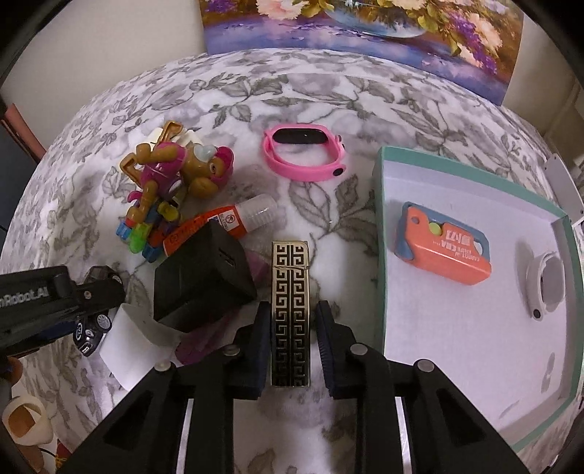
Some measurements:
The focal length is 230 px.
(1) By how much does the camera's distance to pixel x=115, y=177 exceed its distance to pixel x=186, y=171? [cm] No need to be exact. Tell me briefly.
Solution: Roughly 6 centimeters.
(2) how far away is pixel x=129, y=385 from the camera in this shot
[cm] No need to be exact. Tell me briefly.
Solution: Roughly 9 centimeters.
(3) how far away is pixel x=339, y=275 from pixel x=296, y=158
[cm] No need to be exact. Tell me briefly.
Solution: Around 10 centimeters.
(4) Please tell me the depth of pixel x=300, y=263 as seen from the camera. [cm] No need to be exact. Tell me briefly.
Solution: 12 centimeters from the camera.
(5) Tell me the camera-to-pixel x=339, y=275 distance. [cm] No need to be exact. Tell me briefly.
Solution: 13 centimeters from the camera.
